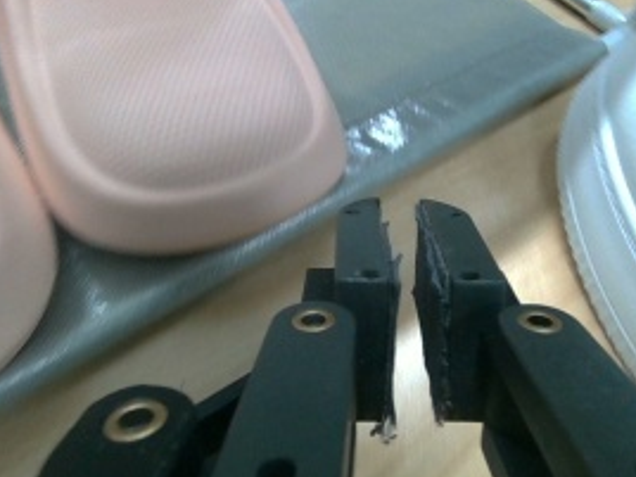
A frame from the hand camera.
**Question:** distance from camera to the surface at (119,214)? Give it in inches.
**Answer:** Its depth is about 5.1 inches.

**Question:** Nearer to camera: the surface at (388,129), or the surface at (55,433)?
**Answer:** The surface at (55,433) is nearer.

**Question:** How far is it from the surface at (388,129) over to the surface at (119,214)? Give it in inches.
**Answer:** Approximately 4.0 inches.

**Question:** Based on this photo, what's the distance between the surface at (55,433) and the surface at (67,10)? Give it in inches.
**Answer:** It's about 4.8 inches.

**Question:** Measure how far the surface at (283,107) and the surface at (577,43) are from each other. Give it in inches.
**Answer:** It's about 6.2 inches.

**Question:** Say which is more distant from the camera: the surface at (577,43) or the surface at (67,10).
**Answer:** The surface at (577,43), by depth.

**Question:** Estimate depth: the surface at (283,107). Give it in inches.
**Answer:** Approximately 5.8 inches.

